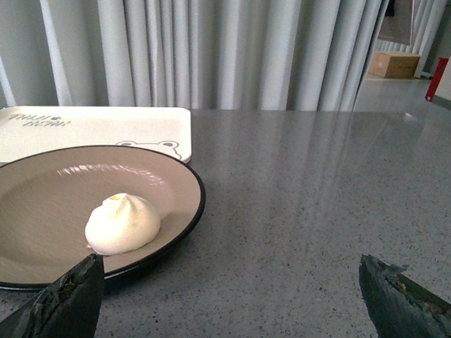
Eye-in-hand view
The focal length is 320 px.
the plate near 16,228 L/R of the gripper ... left
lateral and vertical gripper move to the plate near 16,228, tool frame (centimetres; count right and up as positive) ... (-17.4, -9.9)
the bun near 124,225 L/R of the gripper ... left
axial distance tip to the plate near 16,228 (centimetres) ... 15.2
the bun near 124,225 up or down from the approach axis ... down
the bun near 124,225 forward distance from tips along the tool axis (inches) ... 4.4
